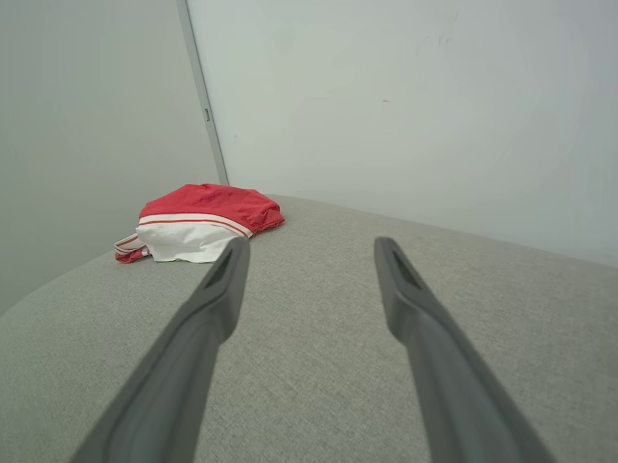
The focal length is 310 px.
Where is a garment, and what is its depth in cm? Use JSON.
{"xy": [208, 213], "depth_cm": 44.5}
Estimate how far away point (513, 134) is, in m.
0.479
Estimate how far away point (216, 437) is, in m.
0.212
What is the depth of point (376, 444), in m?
0.192
